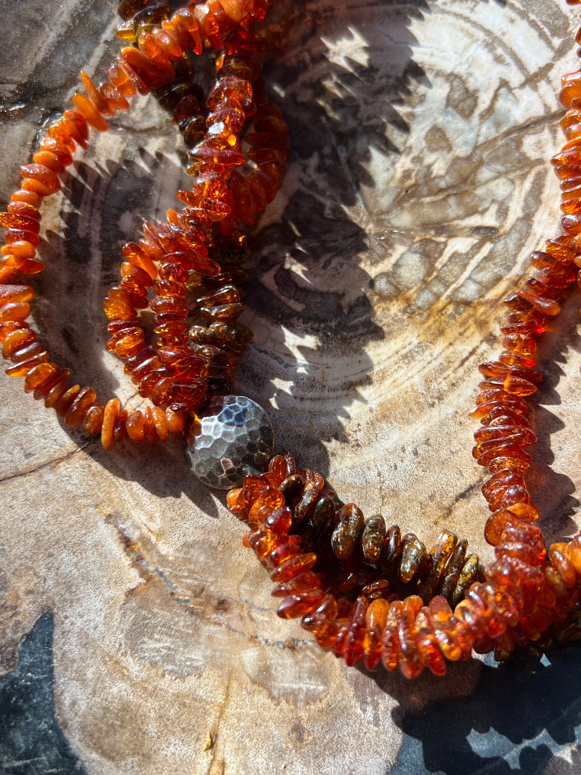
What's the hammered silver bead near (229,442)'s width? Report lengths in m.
It's about 0.020 m across.

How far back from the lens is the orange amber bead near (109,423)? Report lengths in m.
0.188 m.

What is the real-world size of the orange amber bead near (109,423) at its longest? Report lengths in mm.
I'd guess 11 mm.

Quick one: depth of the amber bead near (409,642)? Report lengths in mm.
166 mm from the camera.

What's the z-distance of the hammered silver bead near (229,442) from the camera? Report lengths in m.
Its depth is about 0.186 m.

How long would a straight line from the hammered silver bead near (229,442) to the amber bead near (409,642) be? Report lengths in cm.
About 5.4 cm.

